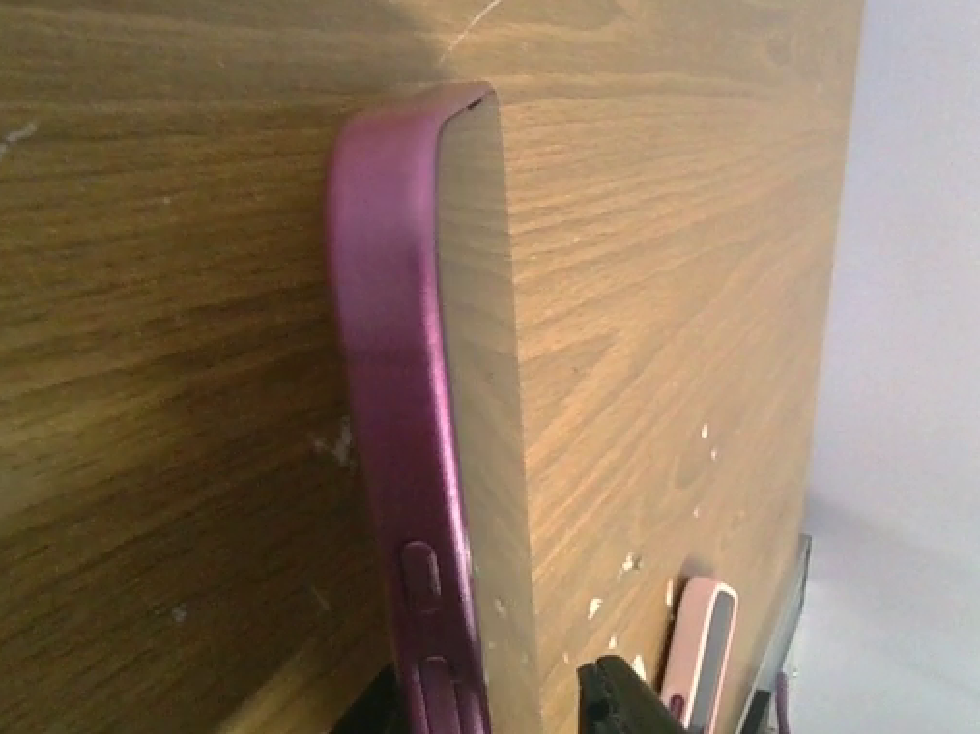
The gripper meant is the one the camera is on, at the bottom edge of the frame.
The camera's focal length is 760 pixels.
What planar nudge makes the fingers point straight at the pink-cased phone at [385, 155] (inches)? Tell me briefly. Roughly 0.4 in to the left and 2.6 in up.
